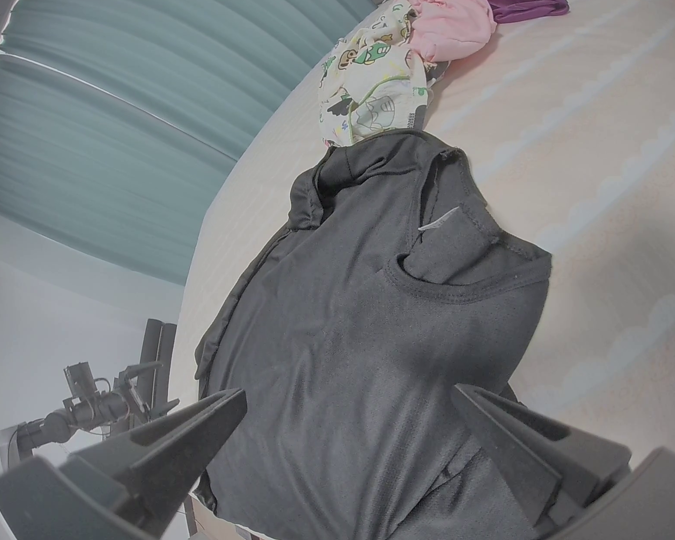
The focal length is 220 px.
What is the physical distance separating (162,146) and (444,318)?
1871mm

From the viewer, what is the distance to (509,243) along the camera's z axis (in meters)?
0.119

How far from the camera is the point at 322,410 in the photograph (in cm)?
17.2

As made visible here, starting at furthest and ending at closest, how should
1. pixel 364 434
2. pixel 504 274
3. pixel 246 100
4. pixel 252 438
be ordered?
1. pixel 246 100
2. pixel 252 438
3. pixel 364 434
4. pixel 504 274

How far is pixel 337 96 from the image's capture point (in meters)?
0.278

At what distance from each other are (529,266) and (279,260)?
0.291 meters

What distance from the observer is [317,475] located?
0.147 metres

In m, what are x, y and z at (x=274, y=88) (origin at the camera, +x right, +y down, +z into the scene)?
(-0.387, -1.117, 1.141)

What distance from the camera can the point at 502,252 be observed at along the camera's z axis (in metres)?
0.122

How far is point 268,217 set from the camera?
421 millimetres

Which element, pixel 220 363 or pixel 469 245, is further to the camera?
pixel 220 363

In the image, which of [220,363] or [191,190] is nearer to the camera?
[220,363]

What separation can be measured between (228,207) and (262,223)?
1.497 ft

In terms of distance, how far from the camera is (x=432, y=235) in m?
0.134

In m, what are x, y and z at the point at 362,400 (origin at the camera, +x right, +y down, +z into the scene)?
(0.018, 0.096, 0.149)

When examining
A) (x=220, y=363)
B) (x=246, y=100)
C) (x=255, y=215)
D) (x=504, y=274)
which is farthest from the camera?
(x=246, y=100)

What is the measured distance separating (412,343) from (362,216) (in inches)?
5.21

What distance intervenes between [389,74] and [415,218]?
16.2cm

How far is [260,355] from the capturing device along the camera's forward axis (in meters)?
0.277

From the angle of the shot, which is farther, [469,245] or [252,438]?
[252,438]

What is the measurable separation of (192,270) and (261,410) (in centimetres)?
96.2

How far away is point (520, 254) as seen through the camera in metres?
0.114

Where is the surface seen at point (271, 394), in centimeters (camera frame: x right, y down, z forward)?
(-7.6, 14.2, 23.1)
